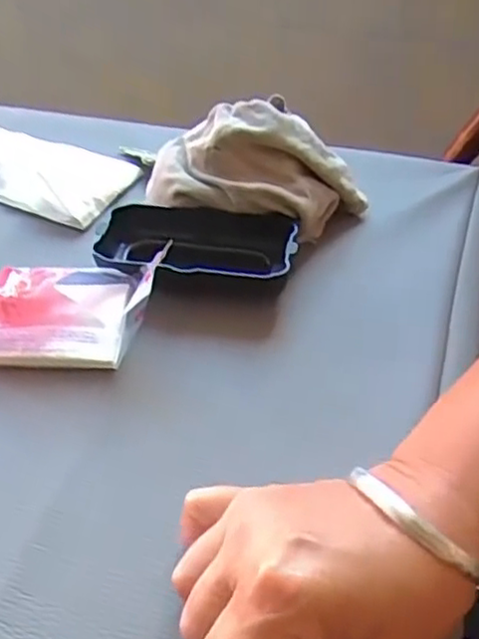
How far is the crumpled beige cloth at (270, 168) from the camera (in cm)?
40.4
